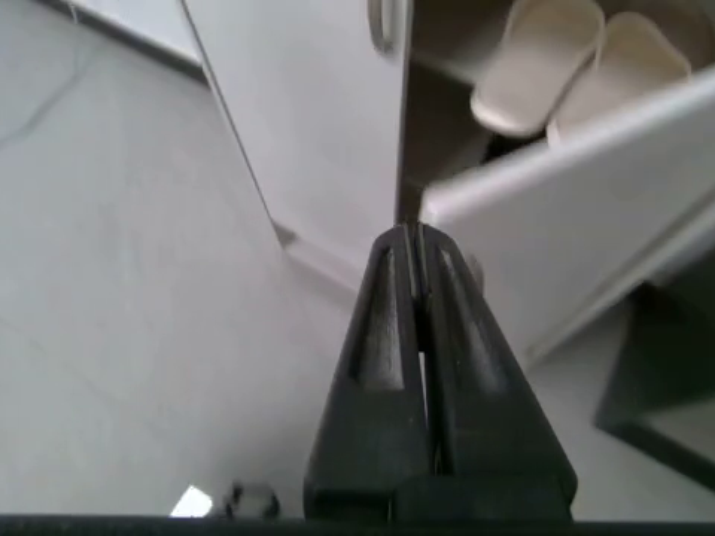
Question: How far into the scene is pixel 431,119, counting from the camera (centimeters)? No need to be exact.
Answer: 76

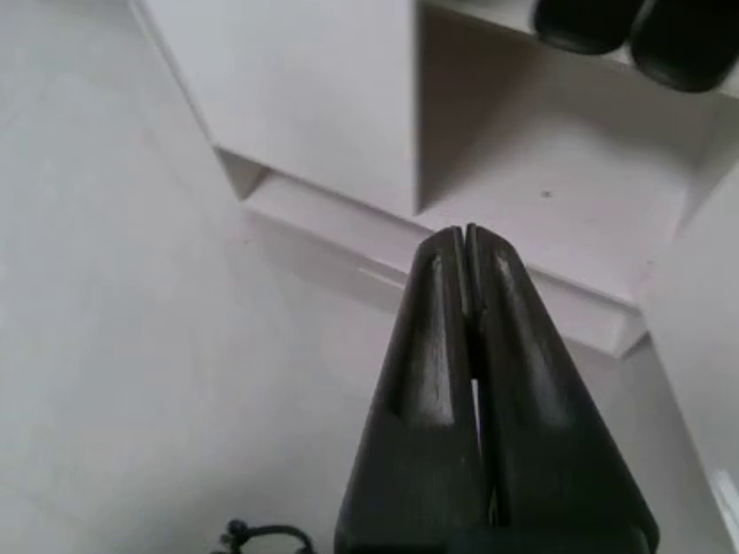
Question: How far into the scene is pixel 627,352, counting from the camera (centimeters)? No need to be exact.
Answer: 68

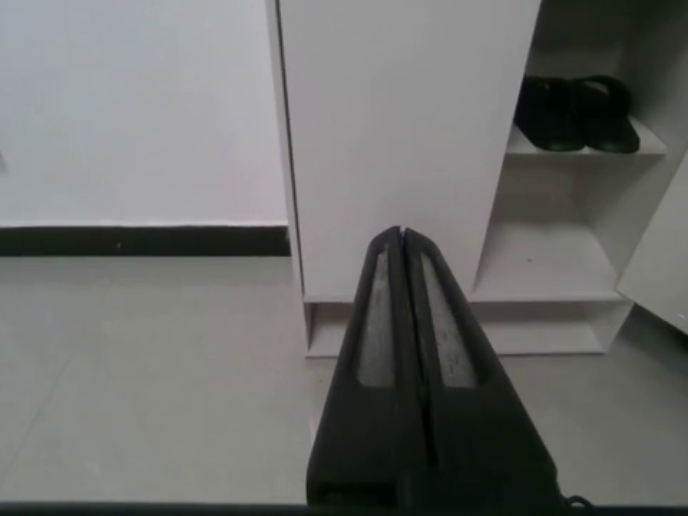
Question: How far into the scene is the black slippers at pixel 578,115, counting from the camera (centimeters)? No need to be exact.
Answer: 63

